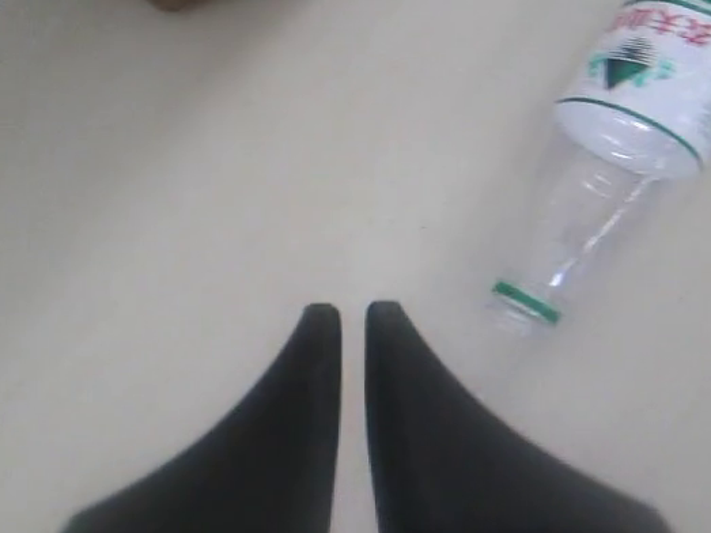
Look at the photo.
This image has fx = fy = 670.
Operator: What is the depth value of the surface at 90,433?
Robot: Approximately 15.1 in.
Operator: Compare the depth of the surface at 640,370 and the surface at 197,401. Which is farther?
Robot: The surface at 197,401.
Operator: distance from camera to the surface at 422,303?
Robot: Approximately 13.5 in.
